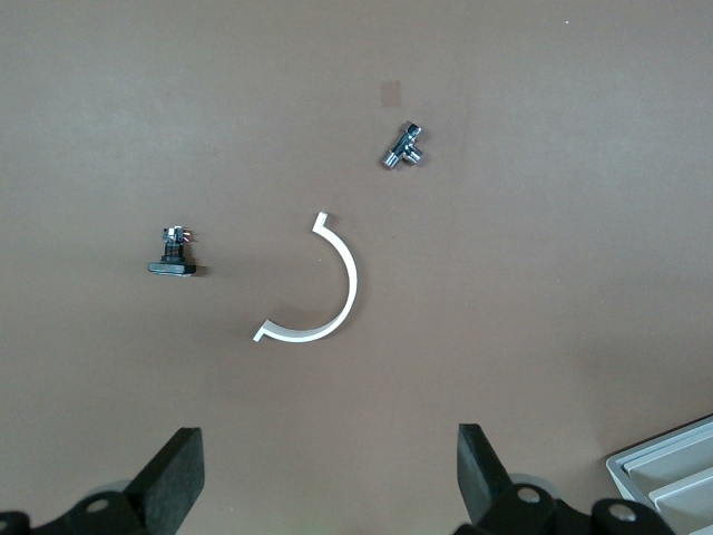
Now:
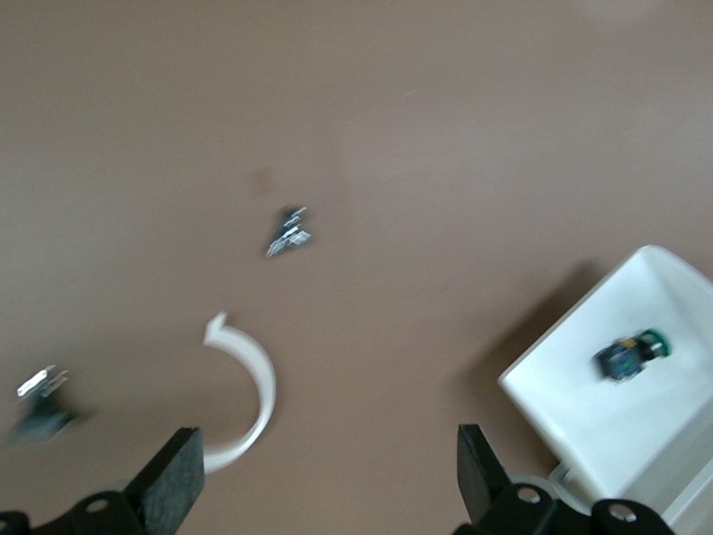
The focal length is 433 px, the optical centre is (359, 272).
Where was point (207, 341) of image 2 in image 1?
[314, 231]
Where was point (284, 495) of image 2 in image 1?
[346, 387]
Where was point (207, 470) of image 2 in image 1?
[288, 345]
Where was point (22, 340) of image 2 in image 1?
[169, 196]
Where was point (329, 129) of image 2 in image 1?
[469, 49]
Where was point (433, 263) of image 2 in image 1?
[544, 210]
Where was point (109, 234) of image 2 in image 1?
[249, 119]
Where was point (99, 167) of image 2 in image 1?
[251, 56]
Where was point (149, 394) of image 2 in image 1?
[255, 267]
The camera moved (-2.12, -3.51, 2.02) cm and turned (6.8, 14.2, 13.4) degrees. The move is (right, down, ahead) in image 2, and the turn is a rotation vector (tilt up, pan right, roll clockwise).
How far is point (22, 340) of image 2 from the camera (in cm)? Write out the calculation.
Match in image 1: (169, 196)
Lens distortion: small
With the camera's turn undone = (169, 196) rotated by (-6.8, -14.2, -13.4) degrees = (16, 307)
Disparity in y = 307 - 340 = -33 px
Pixels from centre = 307 - 272 = 35 px
Depth = (focal length * move down - pixels from centre * move ahead) / disparity = (433 * (-3.51) - 35 * 2.02) / (-33) = (-1519.83 - 70.7) / (-33) = -1590.53 / (-33) = 48.2 cm
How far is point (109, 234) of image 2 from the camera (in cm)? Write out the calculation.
Match in image 1: (249, 119)
Lens distortion: small
With the camera's turn undone = (249, 119) rotated by (-6.8, -14.2, -13.4) degrees = (101, 206)
Disparity in y = 206 - 234 = -28 px
Pixels from centre = 206 - 272 = -66 px
Depth = (focal length * move down - pixels from centre * move ahead) / disparity = (433 * (-3.51) - (-66) * 2.02) / (-28) = (-1519.83 - (-133.32)) / (-28) = -1386.51 / (-28) = 49.5 cm
